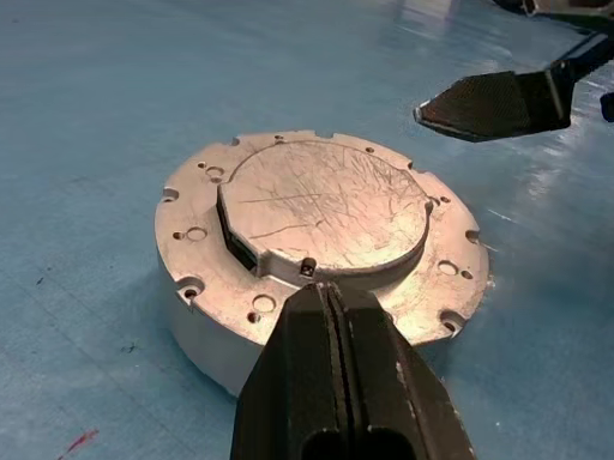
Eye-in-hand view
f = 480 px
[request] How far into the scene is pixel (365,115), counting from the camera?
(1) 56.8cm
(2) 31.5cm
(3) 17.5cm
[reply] 2
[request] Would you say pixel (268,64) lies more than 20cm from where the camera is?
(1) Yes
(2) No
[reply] 1
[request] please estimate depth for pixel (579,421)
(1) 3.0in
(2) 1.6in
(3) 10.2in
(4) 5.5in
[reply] 4
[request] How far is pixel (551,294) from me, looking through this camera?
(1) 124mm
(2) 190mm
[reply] 2
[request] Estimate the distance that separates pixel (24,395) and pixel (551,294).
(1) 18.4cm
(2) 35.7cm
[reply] 1
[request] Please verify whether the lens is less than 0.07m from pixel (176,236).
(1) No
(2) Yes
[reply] 1
